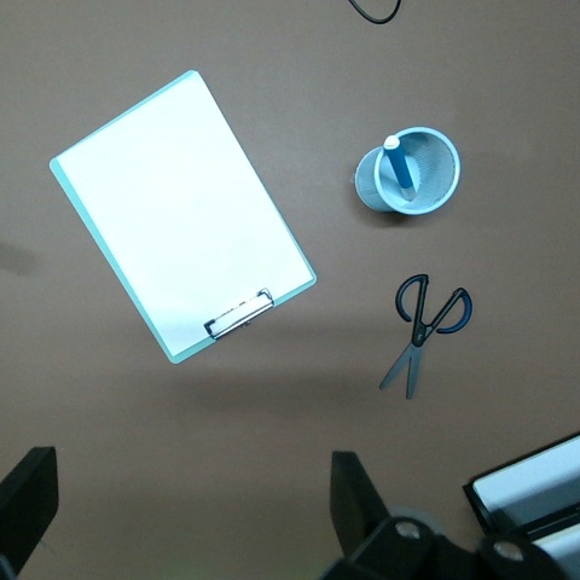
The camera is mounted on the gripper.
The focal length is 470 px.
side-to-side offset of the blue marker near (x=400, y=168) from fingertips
8.0 inches right

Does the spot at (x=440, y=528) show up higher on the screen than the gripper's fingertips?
No

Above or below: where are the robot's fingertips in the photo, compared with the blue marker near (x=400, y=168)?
Below

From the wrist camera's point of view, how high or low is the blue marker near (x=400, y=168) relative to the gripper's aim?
6.1 inches up

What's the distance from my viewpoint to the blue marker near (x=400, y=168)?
Approximately 20.1 inches

